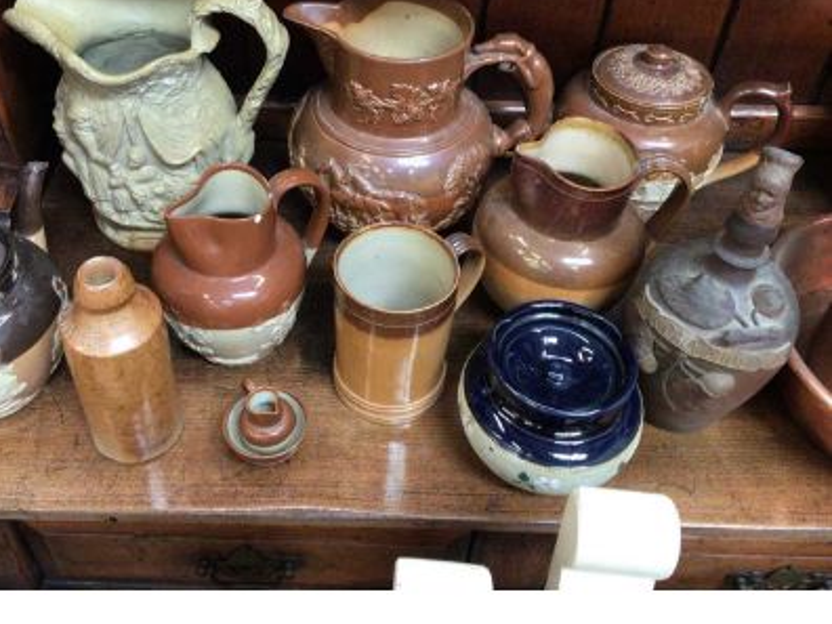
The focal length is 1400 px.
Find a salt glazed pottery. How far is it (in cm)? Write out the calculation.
Pixel: (717, 309)
Opposite edges: (664, 427), (784, 152)
Size in pixels = sqrt((784 - 664)**2 + (427 - 152)**2) = 300 px
Real size ~ 24.5 cm
Distance = focal length * real size / size in pixels = 1400 * 24.5 / 300 = 114.3 cm
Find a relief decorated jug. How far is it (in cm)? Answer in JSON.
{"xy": [143, 89], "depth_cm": 123.1}
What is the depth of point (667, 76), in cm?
130.5
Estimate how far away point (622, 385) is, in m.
1.14
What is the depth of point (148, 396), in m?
1.15
